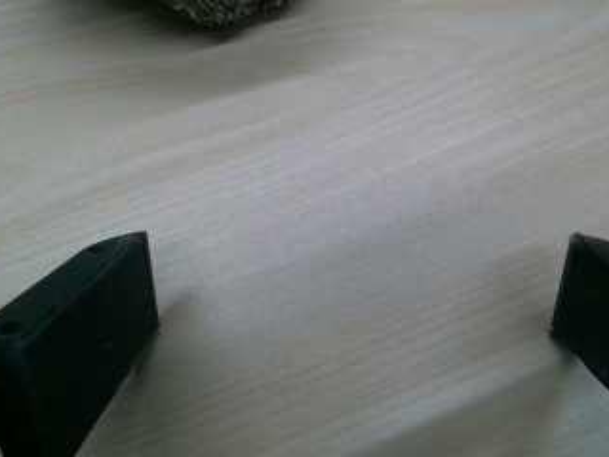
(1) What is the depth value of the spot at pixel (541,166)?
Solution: 11.5 cm
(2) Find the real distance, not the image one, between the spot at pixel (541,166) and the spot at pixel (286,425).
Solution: 9.7 cm
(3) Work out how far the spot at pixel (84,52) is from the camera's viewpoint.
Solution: 14.2 cm
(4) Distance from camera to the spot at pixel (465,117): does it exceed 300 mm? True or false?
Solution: false
